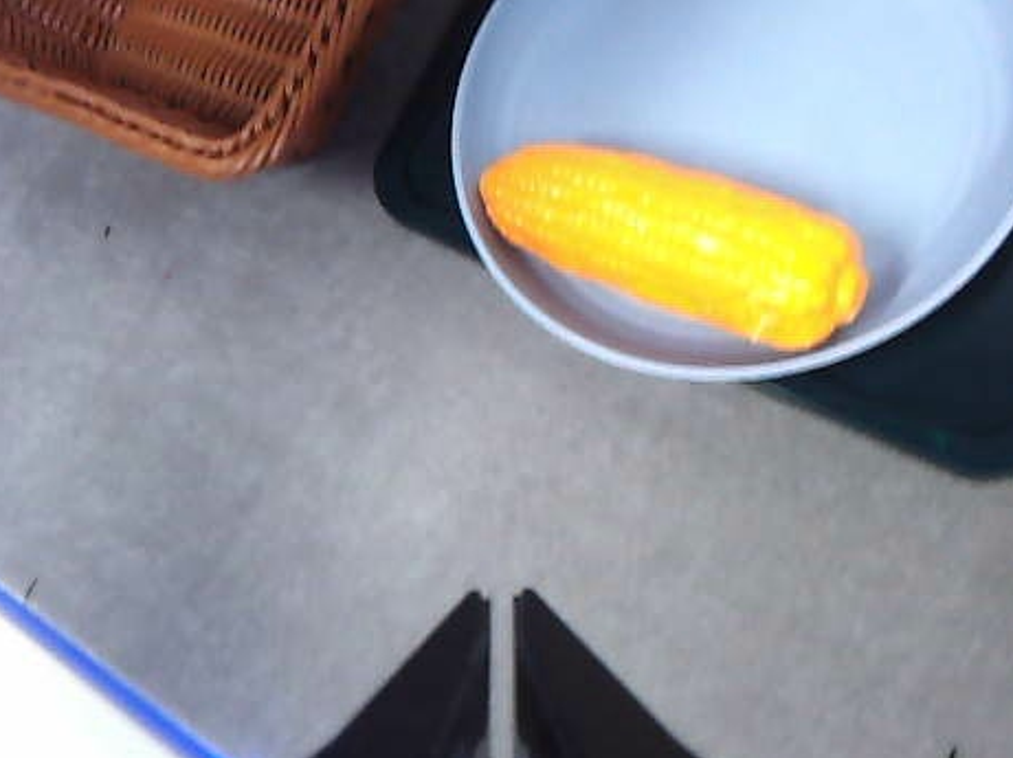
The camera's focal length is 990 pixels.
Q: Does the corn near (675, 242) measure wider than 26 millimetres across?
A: yes
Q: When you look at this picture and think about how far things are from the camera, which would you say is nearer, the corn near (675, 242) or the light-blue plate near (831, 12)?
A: the corn
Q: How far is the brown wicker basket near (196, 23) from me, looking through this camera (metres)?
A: approx. 0.454 metres
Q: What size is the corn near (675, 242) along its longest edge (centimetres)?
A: approx. 13.9 centimetres
